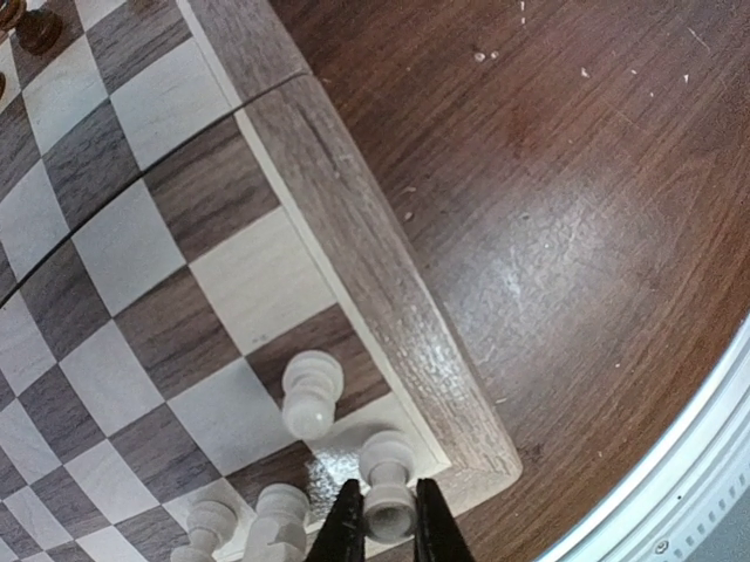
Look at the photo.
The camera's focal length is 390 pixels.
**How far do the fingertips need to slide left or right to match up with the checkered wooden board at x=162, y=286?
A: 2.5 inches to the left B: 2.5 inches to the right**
A

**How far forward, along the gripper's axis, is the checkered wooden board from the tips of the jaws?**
1.0 inches.

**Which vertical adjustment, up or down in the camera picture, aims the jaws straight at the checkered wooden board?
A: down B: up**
B

